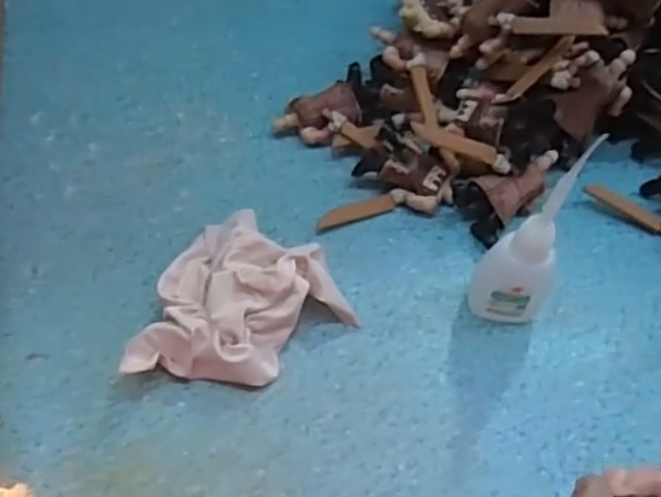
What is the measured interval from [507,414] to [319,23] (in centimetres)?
26.9

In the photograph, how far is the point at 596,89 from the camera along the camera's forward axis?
352mm

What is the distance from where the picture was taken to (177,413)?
0.298 meters

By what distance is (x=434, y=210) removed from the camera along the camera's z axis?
0.365 meters

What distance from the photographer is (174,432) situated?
0.962ft

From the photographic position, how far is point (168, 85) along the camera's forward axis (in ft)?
1.332

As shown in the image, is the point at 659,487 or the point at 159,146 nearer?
the point at 659,487

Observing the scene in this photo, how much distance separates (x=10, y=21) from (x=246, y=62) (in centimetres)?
15.0

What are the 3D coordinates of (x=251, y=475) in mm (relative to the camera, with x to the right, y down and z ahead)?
(-33, 94, 285)

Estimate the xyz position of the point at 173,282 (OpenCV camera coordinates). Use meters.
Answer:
(-0.070, 0.015, 0.307)

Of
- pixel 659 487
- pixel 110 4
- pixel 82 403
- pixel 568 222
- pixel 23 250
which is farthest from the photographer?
pixel 110 4

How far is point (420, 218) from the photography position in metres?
0.365

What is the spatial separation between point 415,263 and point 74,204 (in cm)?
17.7

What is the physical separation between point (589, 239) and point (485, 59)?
111mm

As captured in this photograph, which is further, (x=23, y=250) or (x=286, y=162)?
(x=286, y=162)

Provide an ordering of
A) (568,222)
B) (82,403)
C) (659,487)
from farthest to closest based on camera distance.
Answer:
(568,222)
(82,403)
(659,487)

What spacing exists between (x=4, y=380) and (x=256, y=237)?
12.5 centimetres

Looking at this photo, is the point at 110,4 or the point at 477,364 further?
the point at 110,4

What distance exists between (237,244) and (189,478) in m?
0.101

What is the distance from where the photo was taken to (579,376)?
320mm

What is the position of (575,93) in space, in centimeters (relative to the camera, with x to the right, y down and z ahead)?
(12.7, -8.0, 35.7)

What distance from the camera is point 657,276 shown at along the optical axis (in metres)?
0.354

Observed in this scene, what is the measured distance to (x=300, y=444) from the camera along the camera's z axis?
293 mm
